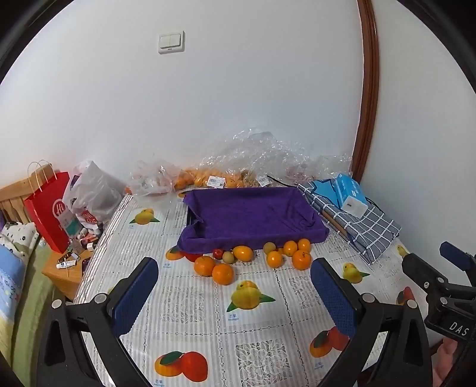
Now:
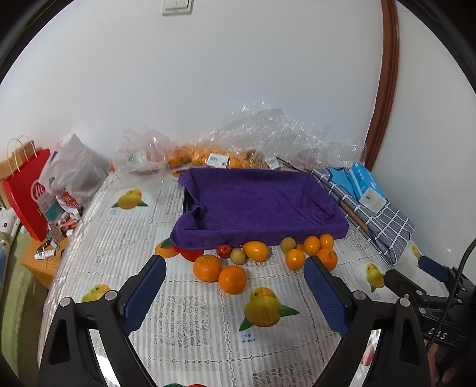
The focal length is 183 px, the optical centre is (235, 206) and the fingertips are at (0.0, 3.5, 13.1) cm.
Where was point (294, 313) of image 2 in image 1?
[271, 300]
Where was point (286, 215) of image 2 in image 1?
[271, 225]
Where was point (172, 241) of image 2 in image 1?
[179, 248]
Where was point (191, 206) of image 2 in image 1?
[193, 220]
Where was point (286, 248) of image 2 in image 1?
[267, 251]
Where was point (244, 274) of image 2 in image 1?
[232, 270]
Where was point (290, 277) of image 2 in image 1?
[270, 273]
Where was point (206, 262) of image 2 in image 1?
[203, 261]
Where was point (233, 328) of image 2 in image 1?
[222, 309]
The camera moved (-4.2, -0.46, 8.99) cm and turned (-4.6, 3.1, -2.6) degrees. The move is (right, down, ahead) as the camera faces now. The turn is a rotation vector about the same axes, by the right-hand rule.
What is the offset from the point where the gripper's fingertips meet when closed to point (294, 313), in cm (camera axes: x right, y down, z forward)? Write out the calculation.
Same point in image 1: (271, 300)
Lens distortion: too large to triangulate
Depth ≈ 21.8 cm
Right of the camera ≈ 8.4 cm
Down from the camera ≈ 15.1 cm
From the fingertips = (right, down, depth) - fingertips = (8.4, 15.1, 21.8) - (0.0, 3.5, 13.1) = (8.4, 11.6, 8.7) cm
Would closing now pinch that exact spot? no
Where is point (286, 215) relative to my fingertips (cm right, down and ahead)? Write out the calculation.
Same point in image 1: (271, 225)
Lens distortion: small
Without the rotation = (271, 225) rotated by (4.6, -3.1, 2.6) degrees = (260, 212)
Disparity in x = 260 - 286 = -26 px
Pixels from centre = 260 - 235 = 25 px
Depth = (focal length × move right - pixels from centre × move ahead) / disparity = (183 × (-4.2) - 25 × 8.99) / (-26) = (-768.6 - 224.75) / (-26) = -993.35 / (-26) = 38.2 cm
Right of the camera ≈ 11.0 cm
Down from the camera ≈ 2.0 cm
From the fingertips = (right, down, depth) - fingertips = (11.0, 2.0, 38.2) - (0.0, 3.5, 13.1) = (11.0, -1.5, 25.1) cm
Would closing now pinch that exact spot? no
